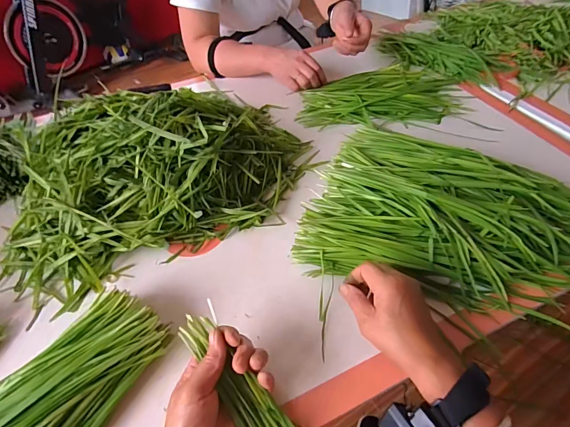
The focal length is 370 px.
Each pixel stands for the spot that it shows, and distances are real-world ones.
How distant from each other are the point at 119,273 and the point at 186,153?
0.184 metres

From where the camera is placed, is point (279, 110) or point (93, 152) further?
point (279, 110)

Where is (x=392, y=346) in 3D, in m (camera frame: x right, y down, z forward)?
(0.104, 0.128, 0.345)

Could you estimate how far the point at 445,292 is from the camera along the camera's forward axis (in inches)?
16.51

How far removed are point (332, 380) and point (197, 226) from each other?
0.911 ft

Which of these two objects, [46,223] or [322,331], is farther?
[46,223]

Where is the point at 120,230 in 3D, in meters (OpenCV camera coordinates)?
(-0.216, 0.022, 0.508)

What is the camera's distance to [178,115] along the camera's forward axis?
1.825 feet

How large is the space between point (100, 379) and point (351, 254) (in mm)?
298

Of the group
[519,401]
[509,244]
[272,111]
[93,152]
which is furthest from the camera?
[519,401]

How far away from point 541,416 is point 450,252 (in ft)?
2.843

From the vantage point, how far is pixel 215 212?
536 mm

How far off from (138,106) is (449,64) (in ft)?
2.120

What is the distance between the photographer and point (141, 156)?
51.9 cm

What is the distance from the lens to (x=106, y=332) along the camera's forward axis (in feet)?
1.327

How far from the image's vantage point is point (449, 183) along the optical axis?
0.469m

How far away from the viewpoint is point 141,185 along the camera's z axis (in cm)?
53.0

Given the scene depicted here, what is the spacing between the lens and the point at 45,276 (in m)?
0.507

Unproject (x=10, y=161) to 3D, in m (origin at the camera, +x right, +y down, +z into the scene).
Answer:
(-0.452, -0.087, 0.648)

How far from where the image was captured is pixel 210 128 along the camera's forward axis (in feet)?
1.796

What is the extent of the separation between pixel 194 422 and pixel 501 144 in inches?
25.23

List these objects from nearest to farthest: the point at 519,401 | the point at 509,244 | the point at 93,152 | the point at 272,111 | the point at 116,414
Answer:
the point at 116,414, the point at 509,244, the point at 93,152, the point at 272,111, the point at 519,401

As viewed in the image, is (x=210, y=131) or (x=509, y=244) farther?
(x=210, y=131)
